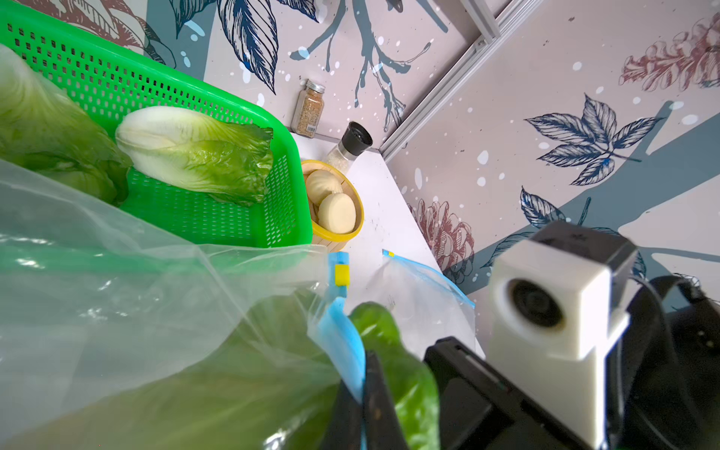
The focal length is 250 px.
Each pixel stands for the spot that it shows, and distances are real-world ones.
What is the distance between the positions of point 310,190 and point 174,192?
207mm

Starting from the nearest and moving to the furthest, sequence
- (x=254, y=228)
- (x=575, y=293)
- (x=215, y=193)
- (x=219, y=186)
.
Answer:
1. (x=575, y=293)
2. (x=219, y=186)
3. (x=215, y=193)
4. (x=254, y=228)

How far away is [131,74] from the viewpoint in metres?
0.32

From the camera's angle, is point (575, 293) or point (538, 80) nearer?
point (575, 293)

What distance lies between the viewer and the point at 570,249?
0.318 ft

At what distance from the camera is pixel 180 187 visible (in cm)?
33.0

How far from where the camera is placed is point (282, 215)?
0.39 metres

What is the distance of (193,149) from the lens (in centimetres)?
31.6

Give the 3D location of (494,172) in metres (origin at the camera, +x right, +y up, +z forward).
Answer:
(0.367, 0.120, 0.679)

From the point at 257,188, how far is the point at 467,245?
0.61 m

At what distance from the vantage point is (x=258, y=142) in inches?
14.08

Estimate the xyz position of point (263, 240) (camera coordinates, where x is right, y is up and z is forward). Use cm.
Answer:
(-15.0, -3.0, 40.2)

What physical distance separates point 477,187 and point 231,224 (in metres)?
0.63

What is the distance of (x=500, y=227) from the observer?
0.68 meters

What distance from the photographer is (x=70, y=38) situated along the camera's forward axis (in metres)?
0.27

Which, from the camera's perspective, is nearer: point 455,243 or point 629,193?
point 629,193

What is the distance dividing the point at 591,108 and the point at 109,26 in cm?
88.0
